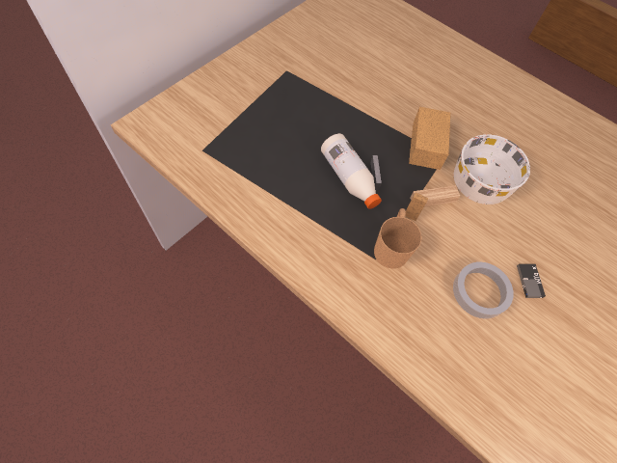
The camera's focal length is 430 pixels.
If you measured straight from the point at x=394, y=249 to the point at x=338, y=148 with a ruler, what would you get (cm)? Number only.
23
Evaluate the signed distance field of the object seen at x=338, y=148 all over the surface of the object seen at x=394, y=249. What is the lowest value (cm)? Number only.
4
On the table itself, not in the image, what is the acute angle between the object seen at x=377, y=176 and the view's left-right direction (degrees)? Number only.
88
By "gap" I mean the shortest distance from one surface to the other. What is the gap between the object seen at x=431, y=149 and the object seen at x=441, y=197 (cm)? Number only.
6
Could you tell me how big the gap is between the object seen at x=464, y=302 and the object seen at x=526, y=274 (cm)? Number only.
3
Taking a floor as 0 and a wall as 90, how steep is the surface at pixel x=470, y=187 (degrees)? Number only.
84
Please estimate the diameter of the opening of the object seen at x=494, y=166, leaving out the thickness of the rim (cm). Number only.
13
